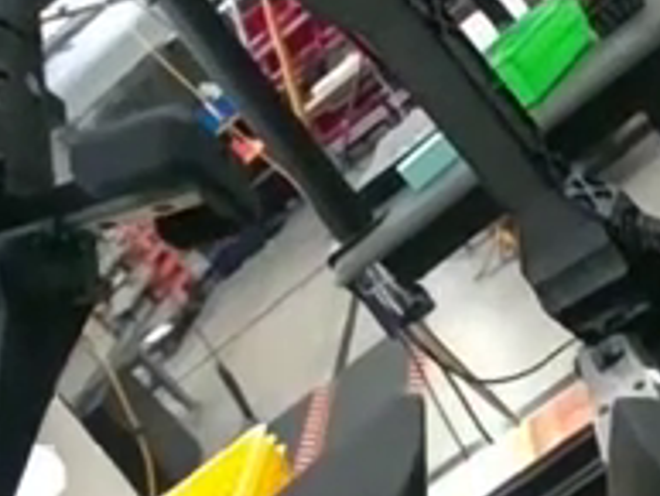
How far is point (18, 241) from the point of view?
351 mm

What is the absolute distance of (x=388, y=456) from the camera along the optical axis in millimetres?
90

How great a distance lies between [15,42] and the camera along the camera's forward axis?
0.392 m

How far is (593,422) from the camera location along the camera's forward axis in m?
0.766

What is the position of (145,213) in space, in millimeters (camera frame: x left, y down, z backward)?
(57, -11, -352)

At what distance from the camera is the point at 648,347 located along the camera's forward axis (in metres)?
0.690

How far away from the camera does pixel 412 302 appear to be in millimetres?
1187

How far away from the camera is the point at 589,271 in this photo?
0.643 m

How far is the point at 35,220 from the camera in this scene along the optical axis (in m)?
0.358

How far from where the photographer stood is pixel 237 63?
112.9 centimetres

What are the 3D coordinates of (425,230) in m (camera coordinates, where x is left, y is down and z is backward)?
(-0.098, -0.017, -1.110)
